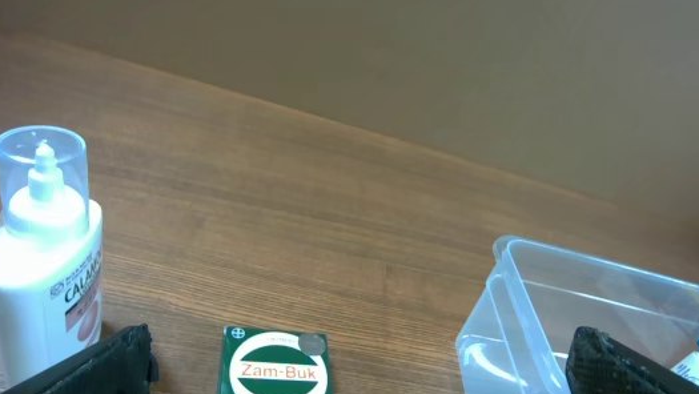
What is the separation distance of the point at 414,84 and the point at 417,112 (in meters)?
0.041

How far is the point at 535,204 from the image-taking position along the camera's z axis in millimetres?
591

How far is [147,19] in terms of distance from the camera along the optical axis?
55.0cm

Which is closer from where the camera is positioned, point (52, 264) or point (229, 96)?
point (52, 264)

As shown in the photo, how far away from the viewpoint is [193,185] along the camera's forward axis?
0.405m

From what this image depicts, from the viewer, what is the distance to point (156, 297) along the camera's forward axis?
0.294 meters

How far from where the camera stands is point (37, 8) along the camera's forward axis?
54.9 cm

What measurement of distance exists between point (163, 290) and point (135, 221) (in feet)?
0.253

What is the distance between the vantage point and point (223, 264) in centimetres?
33.6

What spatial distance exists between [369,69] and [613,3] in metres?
0.309

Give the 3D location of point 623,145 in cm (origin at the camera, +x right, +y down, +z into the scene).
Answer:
(40.4, -7.5, 61.9)

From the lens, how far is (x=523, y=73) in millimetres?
566

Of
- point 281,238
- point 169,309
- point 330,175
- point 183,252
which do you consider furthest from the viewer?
point 330,175

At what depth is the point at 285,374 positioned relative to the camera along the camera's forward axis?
0.245m

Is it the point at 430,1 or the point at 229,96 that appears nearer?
the point at 430,1

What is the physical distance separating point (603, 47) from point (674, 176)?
258mm

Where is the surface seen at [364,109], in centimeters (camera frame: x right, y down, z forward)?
(2.1, -12.2, 60.6)

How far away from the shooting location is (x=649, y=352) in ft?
1.153

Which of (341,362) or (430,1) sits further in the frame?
(430,1)

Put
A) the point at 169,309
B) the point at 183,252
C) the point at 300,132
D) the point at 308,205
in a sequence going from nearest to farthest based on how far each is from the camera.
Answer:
the point at 169,309 → the point at 183,252 → the point at 308,205 → the point at 300,132

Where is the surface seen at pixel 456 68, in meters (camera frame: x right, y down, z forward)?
(0.141, -0.170, 0.567)

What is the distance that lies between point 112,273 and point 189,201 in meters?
0.101

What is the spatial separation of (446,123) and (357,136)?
5.12 inches
